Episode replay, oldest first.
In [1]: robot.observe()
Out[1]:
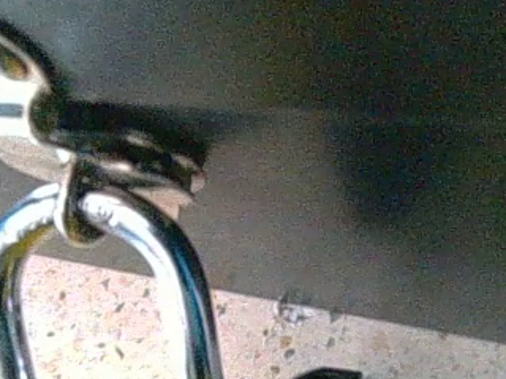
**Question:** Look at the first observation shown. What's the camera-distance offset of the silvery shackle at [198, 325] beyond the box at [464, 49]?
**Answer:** The range offset of the silvery shackle at [198, 325] beyond the box at [464, 49] is 1.0 inches.

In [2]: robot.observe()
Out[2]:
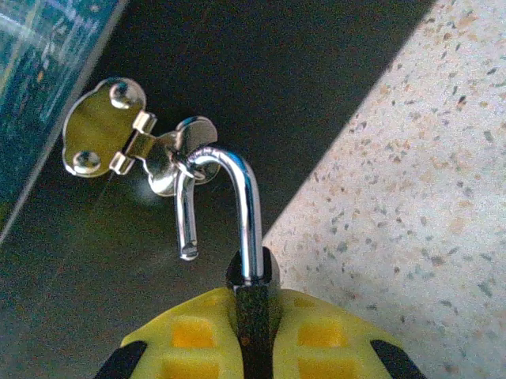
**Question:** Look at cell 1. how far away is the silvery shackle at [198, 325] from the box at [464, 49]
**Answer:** The 3D distance between the box at [464, 49] and the silvery shackle at [198, 325] comes to 1.5 inches.

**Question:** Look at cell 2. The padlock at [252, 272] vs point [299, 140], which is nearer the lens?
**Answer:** Looking at the padlock at [252, 272] and point [299, 140], what sits nearer the lens is the padlock at [252, 272].

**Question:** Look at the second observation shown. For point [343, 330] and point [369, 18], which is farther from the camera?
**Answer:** Between point [343, 330] and point [369, 18], the more distant from the lens is point [369, 18].

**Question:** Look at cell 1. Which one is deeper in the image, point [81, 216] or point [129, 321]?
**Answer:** Of point [129, 321] and point [81, 216], the one with the larger depth is point [129, 321].

